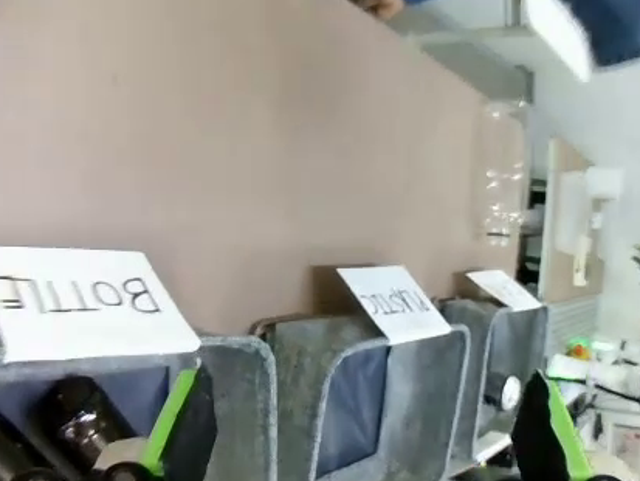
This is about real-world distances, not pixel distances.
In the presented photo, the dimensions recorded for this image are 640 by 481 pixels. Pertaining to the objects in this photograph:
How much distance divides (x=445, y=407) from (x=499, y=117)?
0.53 meters

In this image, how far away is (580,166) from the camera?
82.25 inches

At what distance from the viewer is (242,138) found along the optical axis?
0.49 m

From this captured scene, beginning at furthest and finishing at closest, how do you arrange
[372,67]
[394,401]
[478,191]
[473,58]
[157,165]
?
[473,58] → [478,191] → [394,401] → [372,67] → [157,165]

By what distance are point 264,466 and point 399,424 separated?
338 millimetres

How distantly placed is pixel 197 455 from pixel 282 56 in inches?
17.97

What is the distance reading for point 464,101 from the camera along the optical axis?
834 millimetres

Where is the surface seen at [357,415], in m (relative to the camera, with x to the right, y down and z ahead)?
(0.045, 0.211, 0.657)

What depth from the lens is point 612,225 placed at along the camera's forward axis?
2858 mm

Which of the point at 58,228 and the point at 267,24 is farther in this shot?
the point at 267,24

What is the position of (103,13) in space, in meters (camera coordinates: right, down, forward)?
(-0.161, -0.169, 0.373)

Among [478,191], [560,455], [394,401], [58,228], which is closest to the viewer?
[560,455]

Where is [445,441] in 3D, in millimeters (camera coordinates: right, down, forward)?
(160, 256, 675)

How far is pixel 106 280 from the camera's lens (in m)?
0.36

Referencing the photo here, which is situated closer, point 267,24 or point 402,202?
point 267,24

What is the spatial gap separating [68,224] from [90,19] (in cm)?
15.0

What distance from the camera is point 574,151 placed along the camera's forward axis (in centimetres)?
202.3

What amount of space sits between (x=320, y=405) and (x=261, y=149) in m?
0.23

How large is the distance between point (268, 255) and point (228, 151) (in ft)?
0.36

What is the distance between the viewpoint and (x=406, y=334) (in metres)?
0.55

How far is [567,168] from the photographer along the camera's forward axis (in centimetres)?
196.9

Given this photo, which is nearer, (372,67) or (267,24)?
(267,24)

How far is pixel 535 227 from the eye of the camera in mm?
1995
